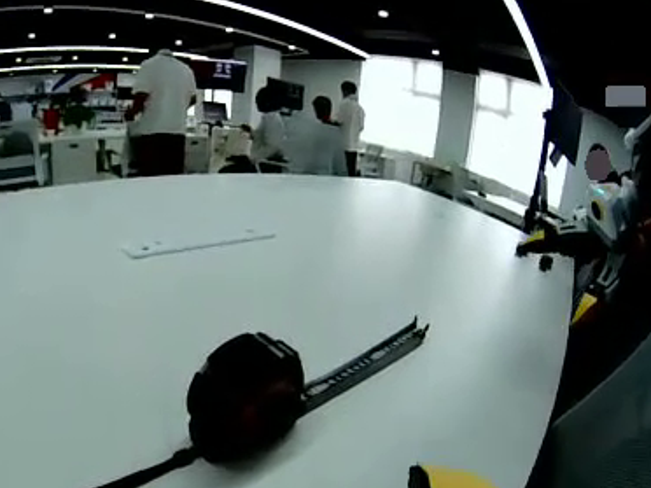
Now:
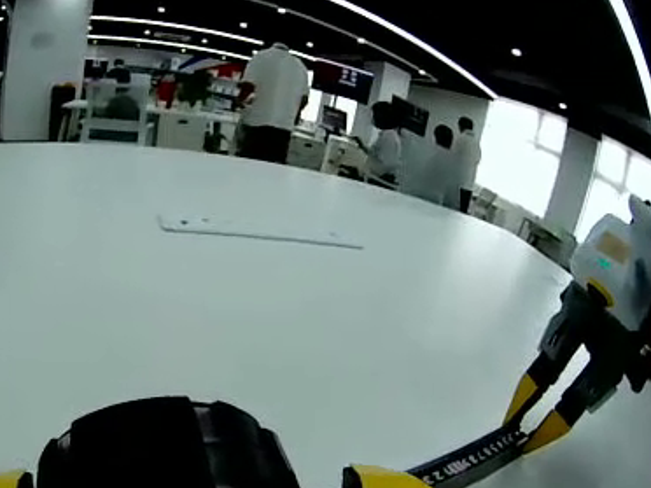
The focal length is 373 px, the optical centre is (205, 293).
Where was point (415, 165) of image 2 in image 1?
[299, 139]
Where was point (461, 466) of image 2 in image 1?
[380, 354]
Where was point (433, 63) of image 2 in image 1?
[303, 38]
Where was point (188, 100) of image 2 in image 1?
[73, 123]
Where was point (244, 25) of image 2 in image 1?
[112, 36]
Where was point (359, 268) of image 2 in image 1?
[279, 252]
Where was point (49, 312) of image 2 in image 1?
[98, 332]
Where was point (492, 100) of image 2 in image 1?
[365, 60]
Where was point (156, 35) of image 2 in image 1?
[27, 61]
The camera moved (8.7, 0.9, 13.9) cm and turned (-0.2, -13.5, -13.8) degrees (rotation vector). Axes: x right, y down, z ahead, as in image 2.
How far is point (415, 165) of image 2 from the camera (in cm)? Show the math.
In image 1: (299, 139)
Lens distortion: too large to triangulate
Estimated depth ≈ 137.8 cm
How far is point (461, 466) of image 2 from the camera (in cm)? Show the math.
In image 1: (380, 354)
Lens distortion: too large to triangulate
Estimated depth ≈ 17.4 cm
